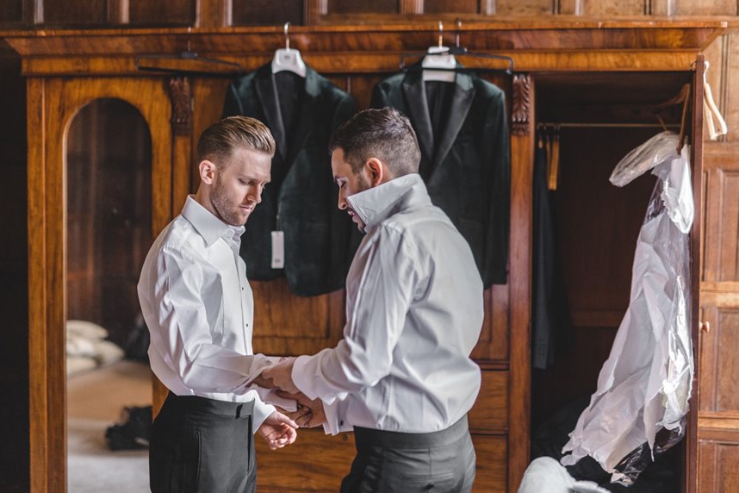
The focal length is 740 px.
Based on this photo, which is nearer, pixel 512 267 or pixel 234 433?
pixel 234 433

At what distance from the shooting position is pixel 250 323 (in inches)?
89.0

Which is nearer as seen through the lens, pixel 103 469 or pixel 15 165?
pixel 103 469

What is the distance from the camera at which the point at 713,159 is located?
10.9 ft

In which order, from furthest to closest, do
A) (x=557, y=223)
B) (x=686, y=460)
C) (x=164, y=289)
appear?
(x=557, y=223), (x=686, y=460), (x=164, y=289)

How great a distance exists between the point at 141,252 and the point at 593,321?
217 centimetres

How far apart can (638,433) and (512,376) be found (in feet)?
1.61

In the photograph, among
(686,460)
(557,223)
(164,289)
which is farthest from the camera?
(557,223)

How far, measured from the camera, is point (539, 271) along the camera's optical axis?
3.24 m

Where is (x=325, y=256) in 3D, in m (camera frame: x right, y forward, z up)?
(-0.17, 2.87, -0.04)

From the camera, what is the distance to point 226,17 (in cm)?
346

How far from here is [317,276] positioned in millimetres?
2868

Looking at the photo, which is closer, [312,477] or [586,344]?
[312,477]

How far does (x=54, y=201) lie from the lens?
9.92 feet

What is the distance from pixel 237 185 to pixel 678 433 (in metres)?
1.78

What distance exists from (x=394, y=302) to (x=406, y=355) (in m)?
0.15

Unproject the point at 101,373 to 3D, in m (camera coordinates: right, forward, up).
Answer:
(-1.09, 3.02, -0.52)

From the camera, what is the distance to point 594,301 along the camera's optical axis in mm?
3677

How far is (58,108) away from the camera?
3.03 m

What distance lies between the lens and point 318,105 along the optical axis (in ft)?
9.27

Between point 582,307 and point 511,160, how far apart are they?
3.98ft

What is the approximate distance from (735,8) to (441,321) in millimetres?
2486

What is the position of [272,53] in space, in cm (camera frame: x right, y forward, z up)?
(-38, 291, 76)
